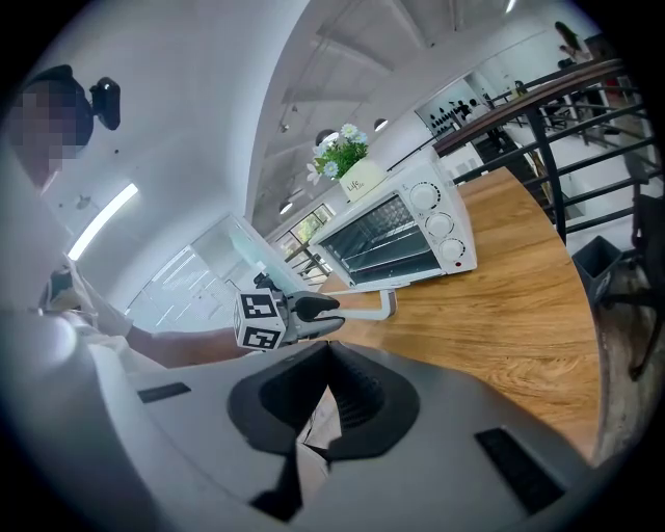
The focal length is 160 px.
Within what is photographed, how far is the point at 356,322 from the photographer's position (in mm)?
486

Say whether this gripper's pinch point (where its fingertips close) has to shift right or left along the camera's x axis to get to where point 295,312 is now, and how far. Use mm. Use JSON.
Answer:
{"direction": "left", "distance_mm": 65}

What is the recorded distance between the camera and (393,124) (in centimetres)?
391.5

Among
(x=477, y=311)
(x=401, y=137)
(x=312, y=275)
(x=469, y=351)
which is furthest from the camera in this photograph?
(x=401, y=137)

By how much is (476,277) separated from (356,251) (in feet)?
1.101

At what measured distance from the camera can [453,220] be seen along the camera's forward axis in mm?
248

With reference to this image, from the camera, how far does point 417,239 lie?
1.130 feet

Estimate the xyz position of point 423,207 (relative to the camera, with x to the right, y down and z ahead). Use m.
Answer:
(0.164, -0.104, 0.255)

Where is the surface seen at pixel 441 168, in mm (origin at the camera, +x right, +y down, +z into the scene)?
(229, -203, 265)

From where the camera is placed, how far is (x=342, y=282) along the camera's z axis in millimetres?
804

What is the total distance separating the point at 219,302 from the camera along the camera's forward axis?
2.299m

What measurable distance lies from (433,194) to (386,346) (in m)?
0.341

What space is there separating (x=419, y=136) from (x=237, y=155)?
17.268ft

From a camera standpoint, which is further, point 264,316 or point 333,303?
point 333,303

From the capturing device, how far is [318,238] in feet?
1.651

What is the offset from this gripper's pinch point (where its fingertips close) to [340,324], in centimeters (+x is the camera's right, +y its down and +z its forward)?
(2.1, 6.8, 19.4)

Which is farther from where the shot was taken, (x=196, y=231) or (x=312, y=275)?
(x=312, y=275)

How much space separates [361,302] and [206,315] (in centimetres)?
278.6

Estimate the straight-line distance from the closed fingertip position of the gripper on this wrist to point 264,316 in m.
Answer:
0.153

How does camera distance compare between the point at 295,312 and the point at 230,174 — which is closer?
the point at 295,312

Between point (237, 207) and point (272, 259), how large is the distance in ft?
4.043

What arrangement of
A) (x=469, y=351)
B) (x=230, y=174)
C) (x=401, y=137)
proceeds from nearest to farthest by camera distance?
(x=469, y=351), (x=230, y=174), (x=401, y=137)

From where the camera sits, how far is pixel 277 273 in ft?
10.440

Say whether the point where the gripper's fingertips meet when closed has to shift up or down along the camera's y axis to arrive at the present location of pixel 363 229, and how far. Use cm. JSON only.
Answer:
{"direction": "up", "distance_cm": 14.6}

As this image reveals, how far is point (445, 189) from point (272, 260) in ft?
9.877

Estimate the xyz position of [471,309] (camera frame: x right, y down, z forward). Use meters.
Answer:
(0.277, 0.091, 0.250)

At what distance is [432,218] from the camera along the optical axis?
26.7 centimetres
